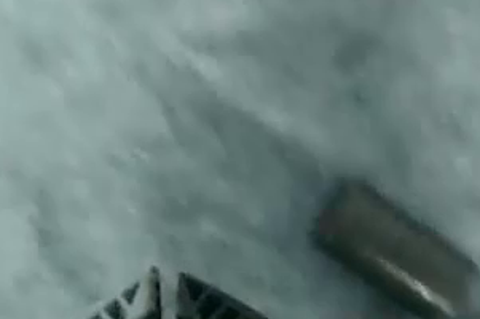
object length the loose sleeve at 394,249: 4 cm
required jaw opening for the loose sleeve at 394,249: 2 cm
